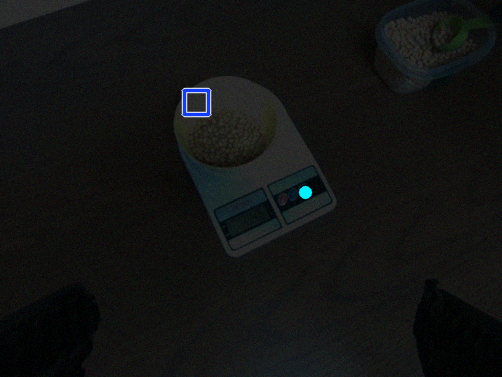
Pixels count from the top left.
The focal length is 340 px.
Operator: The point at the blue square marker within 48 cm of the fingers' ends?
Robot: yep
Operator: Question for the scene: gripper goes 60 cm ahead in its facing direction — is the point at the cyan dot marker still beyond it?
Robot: nope
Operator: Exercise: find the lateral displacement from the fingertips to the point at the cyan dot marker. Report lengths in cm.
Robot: right by 5.7
